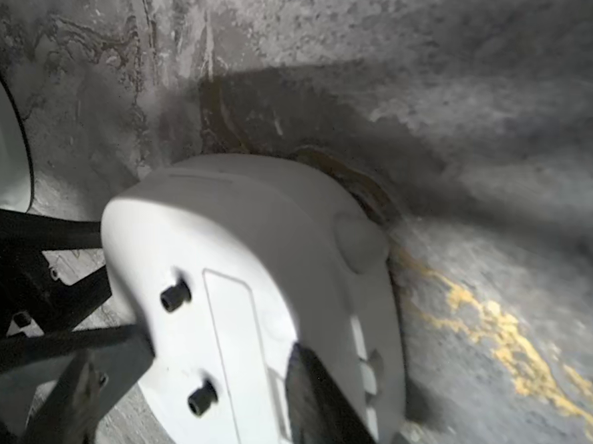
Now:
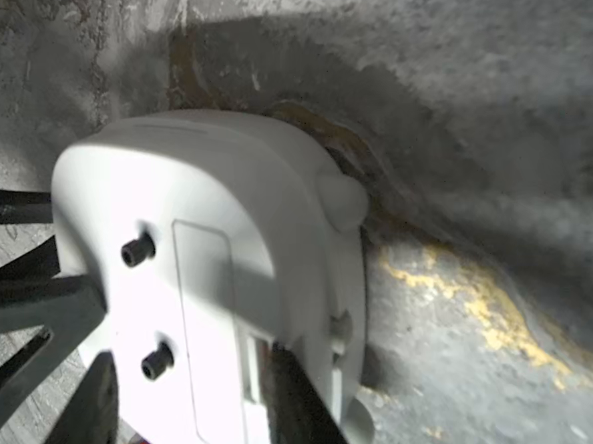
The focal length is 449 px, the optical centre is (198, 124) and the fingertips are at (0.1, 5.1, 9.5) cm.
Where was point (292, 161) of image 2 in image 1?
[310, 209]
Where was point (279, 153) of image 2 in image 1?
[298, 203]
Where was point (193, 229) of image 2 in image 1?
[220, 277]
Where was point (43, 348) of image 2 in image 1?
[101, 389]
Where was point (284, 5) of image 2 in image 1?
[299, 57]
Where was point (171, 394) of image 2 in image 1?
[218, 430]
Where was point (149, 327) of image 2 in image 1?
[193, 365]
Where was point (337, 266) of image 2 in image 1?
[362, 308]
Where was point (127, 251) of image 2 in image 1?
[165, 297]
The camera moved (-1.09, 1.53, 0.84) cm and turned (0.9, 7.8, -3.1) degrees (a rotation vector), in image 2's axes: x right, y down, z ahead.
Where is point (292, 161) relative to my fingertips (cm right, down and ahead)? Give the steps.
Same point in image 1: (310, 209)
Lens distortion: small
With the camera's turn undone = (310, 209) rotated by (-0.9, -7.8, 3.1) degrees = (242, 218)
Disparity in y = 218 - 161 = 57 px
Pixels from centre = 218 - 124 = 94 px
Depth = (focal length · move down - pixels from centre · move ahead) / disparity = (449 · 1.53 - 94 · 0.84) / 57 = (686.97 - 78.96) / 57 = 608.01 / 57 = 10.7 cm
Right of the camera = (x - centre x) · depth / focal length = (292 - 198) · 10.7 / 449 = 2.2 cm
Down from the camera = (y - centre y) · depth / focal length = (161 - 124) · 10.7 / 449 = 0.9 cm
Offset = (right, down, depth) - fingertips = (2.2, 0.9, 10.7) - (0.1, 5.1, 9.5) = (2.1, -4.2, 1.2) cm
Between the fingers? no
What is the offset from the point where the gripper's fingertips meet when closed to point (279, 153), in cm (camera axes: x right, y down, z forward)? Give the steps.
Same point in image 1: (298, 203)
Lens distortion: small
With the camera's turn undone = (298, 203) rotated by (-0.9, -7.8, 3.1) degrees = (231, 212)
Disparity in y = 212 - 153 = 59 px
Pixels from centre = 212 - 124 = 88 px
Depth = (focal length · move down - pixels from centre · move ahead) / disparity = (449 · 1.53 - 88 · 0.84) / 59 = (686.97 - 73.92) / 59 = 613.05 / 59 = 10.4 cm
Right of the camera = (x - centre x) · depth / focal length = (279 - 198) · 10.4 / 449 = 1.9 cm
Down from the camera = (y - centre y) · depth / focal length = (153 - 124) · 10.4 / 449 = 0.7 cm
Offset = (right, down, depth) - fingertips = (1.9, 0.7, 10.4) - (0.1, 5.1, 9.5) = (1.8, -4.4, 0.9) cm
Between the fingers? no
